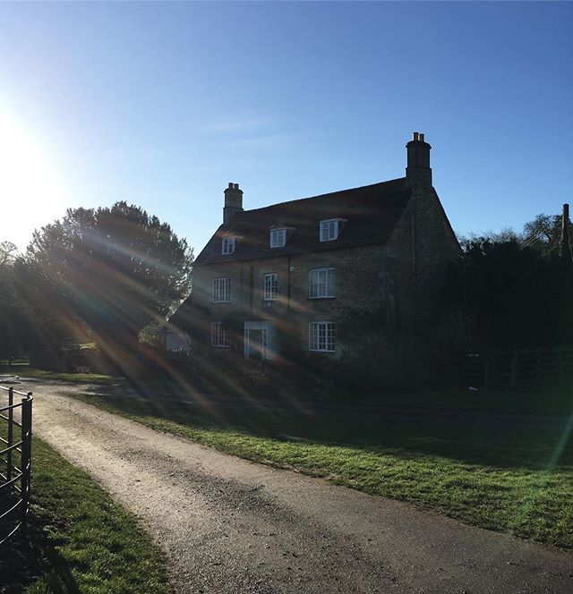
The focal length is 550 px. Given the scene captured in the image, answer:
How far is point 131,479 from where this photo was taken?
9.33 meters

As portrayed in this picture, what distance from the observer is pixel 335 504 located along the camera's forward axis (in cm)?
773

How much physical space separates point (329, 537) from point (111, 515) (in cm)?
288

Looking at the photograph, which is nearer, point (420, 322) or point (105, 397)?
point (105, 397)

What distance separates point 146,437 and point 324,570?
8.37 m

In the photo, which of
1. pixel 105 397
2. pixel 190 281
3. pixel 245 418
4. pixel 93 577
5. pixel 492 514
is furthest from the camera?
pixel 190 281

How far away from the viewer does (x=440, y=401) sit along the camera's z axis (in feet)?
65.4

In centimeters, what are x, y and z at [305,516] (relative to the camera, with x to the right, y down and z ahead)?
(25, 290, 721)

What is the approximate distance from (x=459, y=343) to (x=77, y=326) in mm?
31540

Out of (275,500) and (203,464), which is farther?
(203,464)

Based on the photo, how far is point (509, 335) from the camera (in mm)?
26594

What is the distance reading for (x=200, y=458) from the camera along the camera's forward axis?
425 inches

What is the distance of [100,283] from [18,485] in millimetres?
29500

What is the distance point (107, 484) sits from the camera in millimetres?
8984

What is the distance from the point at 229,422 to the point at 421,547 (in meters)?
9.58

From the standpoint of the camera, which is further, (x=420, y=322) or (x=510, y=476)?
(x=420, y=322)

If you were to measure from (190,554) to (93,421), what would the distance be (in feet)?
34.0

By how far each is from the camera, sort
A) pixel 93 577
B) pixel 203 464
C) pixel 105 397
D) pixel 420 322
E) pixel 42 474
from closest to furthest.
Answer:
pixel 93 577
pixel 42 474
pixel 203 464
pixel 105 397
pixel 420 322

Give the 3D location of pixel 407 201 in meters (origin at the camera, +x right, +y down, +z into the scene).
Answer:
(6.31, -4.96, 28.41)

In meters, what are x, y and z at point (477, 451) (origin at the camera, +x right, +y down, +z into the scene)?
(3.81, 3.08, 10.88)

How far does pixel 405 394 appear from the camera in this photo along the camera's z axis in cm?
2195

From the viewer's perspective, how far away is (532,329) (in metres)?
26.4

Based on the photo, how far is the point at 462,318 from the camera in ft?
88.3
